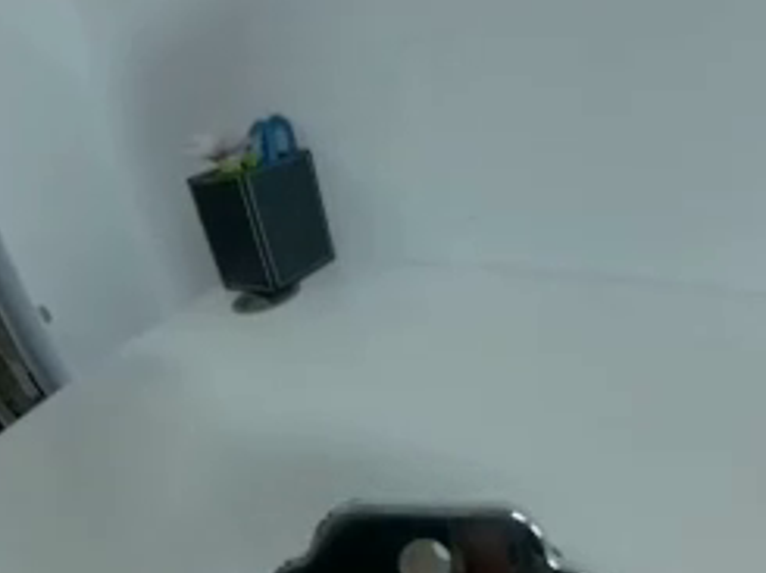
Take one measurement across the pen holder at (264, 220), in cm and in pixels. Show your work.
Real size ≈ 11.4 cm
Edges: (209, 245), (323, 210)
Size in the image = √((323 − 209)² + (245 − 210)²) = 119 px
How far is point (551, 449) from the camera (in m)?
0.237
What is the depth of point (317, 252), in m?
0.458
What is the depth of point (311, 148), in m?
0.424
